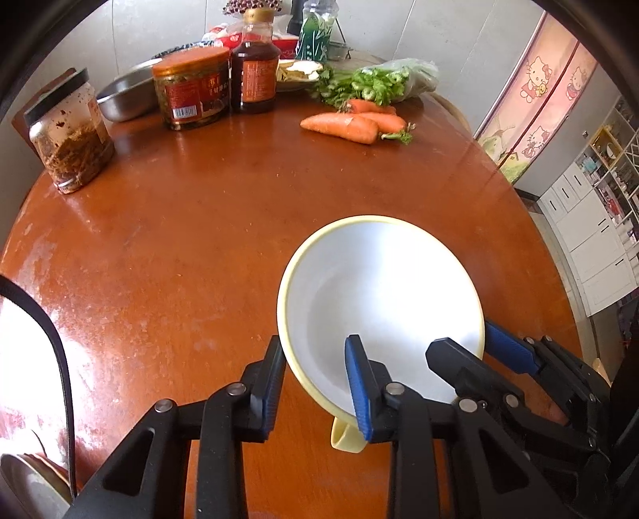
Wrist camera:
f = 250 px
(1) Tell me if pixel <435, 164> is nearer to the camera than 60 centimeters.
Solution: yes
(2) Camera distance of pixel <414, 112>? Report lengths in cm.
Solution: 36.0 centimeters
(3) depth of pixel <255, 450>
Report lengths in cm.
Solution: 11.5 centimeters
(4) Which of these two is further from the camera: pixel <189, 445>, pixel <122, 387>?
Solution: pixel <122, 387>
